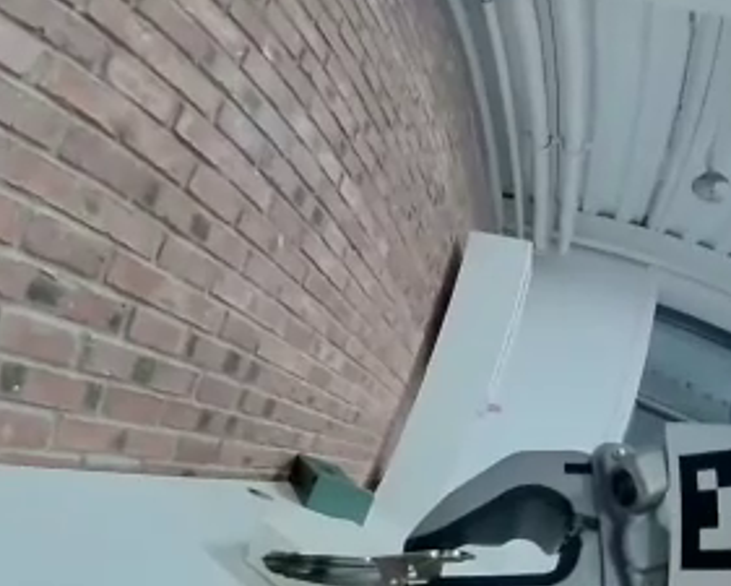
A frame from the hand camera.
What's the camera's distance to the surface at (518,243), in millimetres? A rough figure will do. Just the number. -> 1915
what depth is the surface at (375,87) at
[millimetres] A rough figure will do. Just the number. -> 1061
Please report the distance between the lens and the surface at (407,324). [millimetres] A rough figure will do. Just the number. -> 1586
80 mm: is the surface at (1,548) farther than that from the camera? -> yep
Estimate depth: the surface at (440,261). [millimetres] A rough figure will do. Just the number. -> 1834
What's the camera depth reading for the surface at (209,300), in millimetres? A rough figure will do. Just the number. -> 624
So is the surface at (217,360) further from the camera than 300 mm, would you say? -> yep
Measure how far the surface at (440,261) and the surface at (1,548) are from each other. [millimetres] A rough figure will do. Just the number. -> 1796
